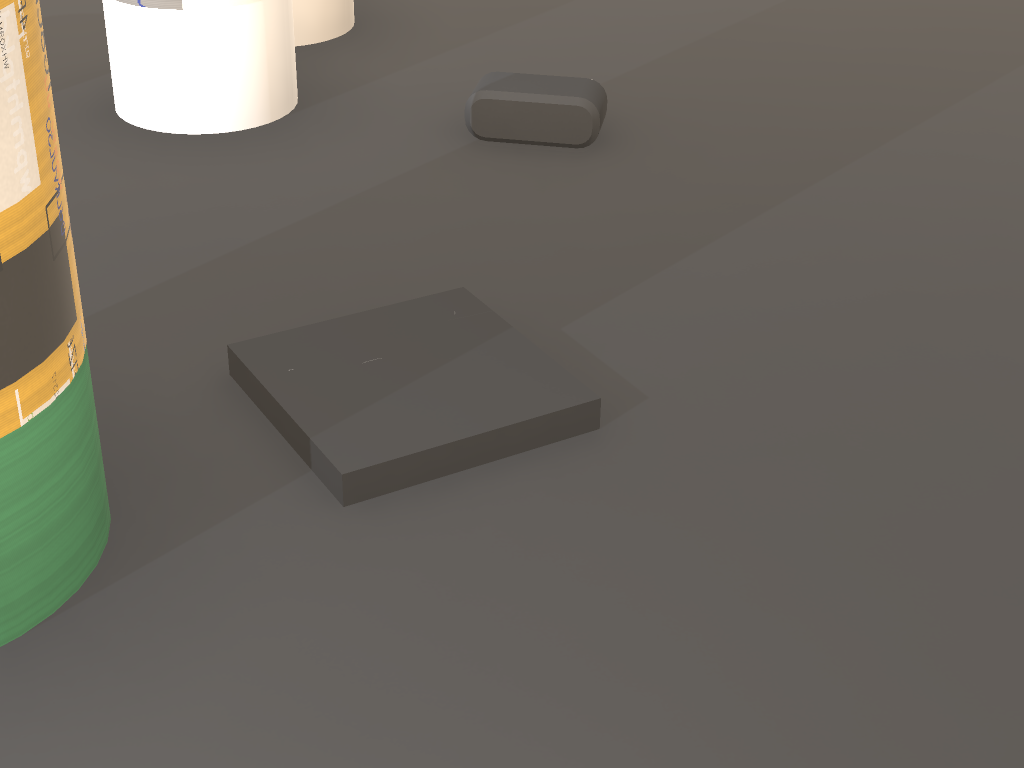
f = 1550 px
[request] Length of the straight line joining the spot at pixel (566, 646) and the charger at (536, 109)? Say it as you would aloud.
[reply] twenty-four centimetres
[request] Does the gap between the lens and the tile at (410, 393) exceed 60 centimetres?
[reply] no
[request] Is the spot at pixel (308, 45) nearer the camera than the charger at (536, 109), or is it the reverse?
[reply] the charger at (536, 109)
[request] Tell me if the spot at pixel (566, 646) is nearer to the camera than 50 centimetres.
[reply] yes
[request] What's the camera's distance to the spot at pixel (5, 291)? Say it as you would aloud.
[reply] twenty-five centimetres
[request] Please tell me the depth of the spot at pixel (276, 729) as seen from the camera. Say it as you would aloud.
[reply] twenty-six centimetres
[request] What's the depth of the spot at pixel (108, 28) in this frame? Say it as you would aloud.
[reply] forty-nine centimetres
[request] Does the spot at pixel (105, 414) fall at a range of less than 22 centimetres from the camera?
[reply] no
